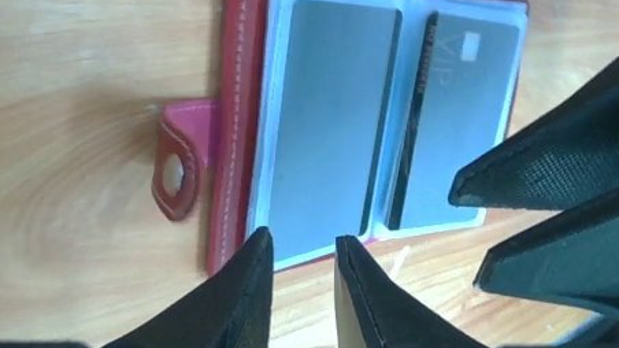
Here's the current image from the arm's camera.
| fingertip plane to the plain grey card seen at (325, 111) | 0.06 meters |
